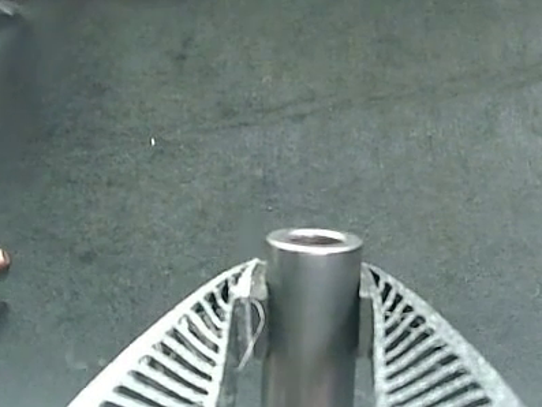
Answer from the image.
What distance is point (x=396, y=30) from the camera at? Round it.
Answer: Around 0.33 m.
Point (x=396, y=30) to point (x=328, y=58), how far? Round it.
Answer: Around 0.04 m.
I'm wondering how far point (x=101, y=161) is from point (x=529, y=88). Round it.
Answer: Around 0.22 m.
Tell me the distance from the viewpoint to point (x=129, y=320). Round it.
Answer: Around 0.29 m.
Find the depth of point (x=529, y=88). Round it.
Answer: Around 0.30 m.
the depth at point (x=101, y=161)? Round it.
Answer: Around 0.33 m.
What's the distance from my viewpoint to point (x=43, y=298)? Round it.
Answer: Around 0.30 m.
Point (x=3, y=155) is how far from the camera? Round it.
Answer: Around 0.35 m.
